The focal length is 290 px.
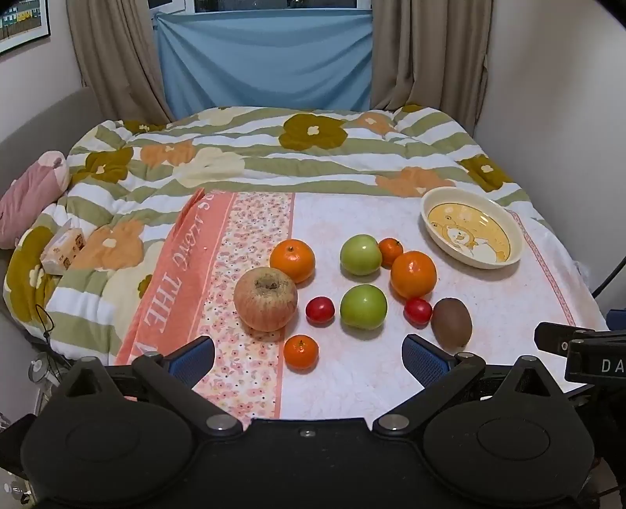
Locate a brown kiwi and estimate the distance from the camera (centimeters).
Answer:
(452, 322), 30.7 centimeters

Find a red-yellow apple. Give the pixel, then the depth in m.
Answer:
(265,300), 0.294 m

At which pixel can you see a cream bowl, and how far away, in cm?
[472, 227], 45.4 cm

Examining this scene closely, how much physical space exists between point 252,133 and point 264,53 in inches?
24.04

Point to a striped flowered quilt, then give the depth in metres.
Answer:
(273, 156), 0.960 metres

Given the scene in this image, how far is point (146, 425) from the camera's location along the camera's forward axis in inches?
2.13

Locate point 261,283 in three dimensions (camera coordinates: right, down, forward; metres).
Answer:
(-0.049, 0.012, 0.308)

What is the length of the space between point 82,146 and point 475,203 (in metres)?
1.42

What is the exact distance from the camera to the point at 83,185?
757 millimetres

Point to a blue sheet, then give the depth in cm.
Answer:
(266, 59), 123.3 cm

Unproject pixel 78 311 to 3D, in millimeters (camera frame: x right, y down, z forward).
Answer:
(-558, 97, 543)

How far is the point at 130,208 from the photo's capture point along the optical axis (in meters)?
0.83

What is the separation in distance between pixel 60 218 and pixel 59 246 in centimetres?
17.9

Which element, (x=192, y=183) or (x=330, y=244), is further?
(x=192, y=183)

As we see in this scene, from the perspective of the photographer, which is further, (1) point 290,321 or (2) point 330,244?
(2) point 330,244

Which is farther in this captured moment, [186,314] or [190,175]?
[190,175]

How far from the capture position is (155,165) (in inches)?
36.41

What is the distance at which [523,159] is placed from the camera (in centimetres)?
99.9

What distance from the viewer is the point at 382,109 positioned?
1.29 metres

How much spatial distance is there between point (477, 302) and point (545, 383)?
13.16 inches

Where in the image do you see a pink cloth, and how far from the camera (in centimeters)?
[352,376], 29.9 centimeters

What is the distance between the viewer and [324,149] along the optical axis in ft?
3.15

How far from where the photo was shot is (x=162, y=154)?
3.112ft
